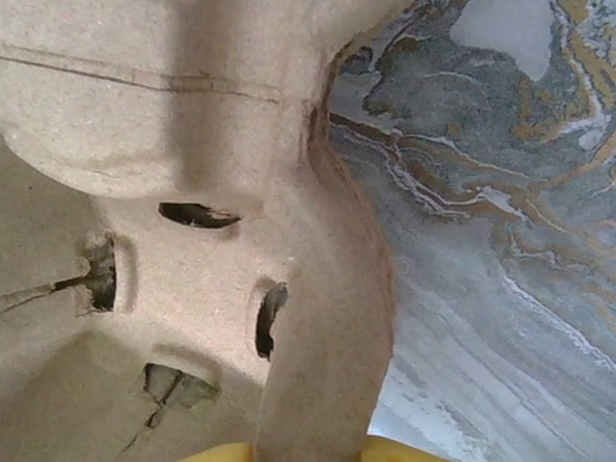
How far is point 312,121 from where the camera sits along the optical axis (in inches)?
3.09

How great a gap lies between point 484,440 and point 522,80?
9.0 centimetres

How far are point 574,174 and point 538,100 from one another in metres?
0.018

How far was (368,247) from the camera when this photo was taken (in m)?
0.081

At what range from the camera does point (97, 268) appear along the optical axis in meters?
0.138

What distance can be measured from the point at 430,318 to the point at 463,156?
0.041m

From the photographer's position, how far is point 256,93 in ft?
0.259

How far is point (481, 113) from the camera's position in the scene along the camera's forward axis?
4.78 inches

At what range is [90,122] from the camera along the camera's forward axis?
0.081 meters

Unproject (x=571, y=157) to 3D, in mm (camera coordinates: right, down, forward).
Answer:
(56, -15, 119)

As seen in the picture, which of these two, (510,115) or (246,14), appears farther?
(510,115)

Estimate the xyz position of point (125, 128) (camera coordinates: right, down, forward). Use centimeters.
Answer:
(-2.6, -1.5, 7.9)

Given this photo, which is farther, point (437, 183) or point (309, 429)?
point (437, 183)

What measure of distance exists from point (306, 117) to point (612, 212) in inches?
3.11

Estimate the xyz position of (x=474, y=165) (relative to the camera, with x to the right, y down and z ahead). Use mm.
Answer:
(37, -15, 125)

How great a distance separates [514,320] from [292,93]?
8.5 cm

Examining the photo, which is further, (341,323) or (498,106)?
(498,106)

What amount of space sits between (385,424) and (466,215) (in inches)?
2.46

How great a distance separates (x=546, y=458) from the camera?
0.138 meters

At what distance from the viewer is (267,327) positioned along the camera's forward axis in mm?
128

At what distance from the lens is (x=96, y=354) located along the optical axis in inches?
5.49
